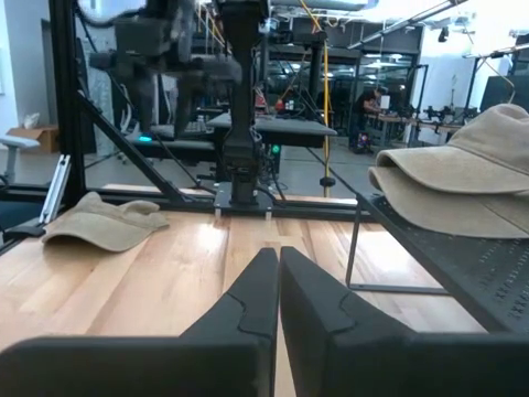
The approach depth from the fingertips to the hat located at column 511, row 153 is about 22.6 cm.
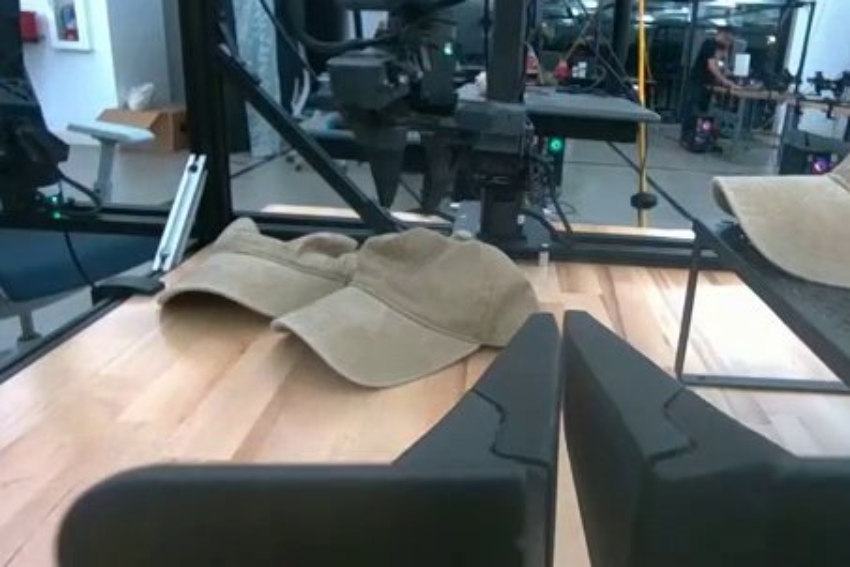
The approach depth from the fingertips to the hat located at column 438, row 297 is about 38.8 cm.
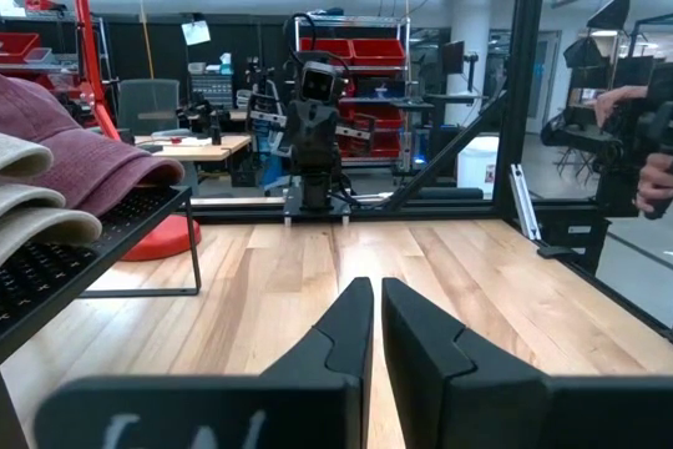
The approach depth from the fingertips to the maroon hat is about 27.3 cm.
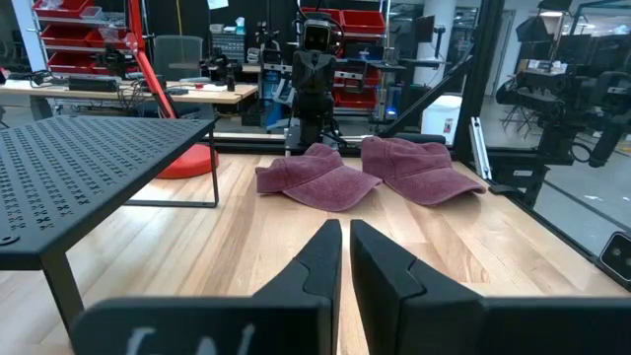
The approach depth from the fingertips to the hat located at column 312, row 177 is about 40.7 cm.
